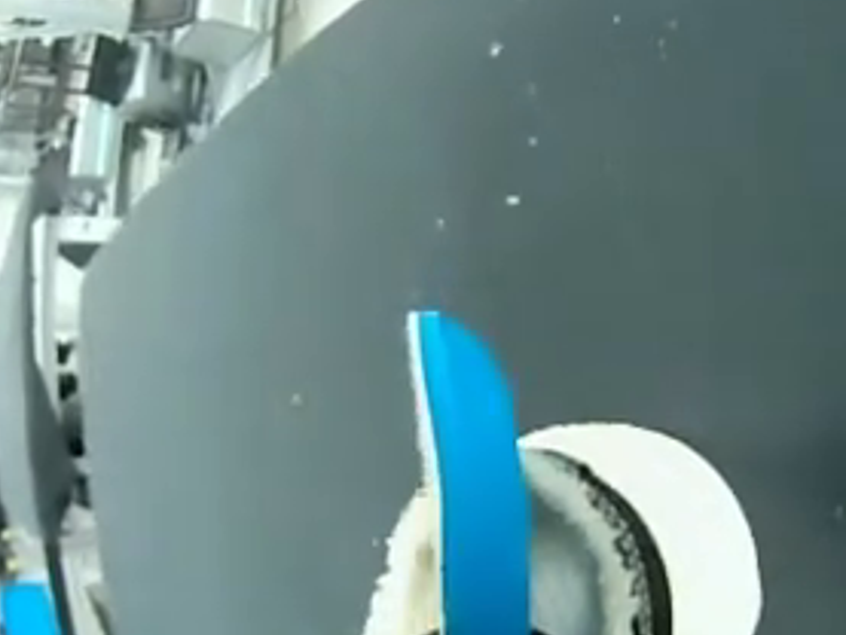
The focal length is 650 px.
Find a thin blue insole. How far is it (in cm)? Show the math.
Pixel: (465, 544)
Endpoints: (441, 614), (530, 606)
Apparent size = √((530 − 441)² + (614 − 606)²) = 89 px
True size ≈ 1.3 cm
Depth = focal length × true size ÷ apparent size = 650 × 1.3 ÷ 89 = 9.5 cm
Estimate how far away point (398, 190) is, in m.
0.21
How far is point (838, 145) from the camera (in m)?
0.12
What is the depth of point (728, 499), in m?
0.14
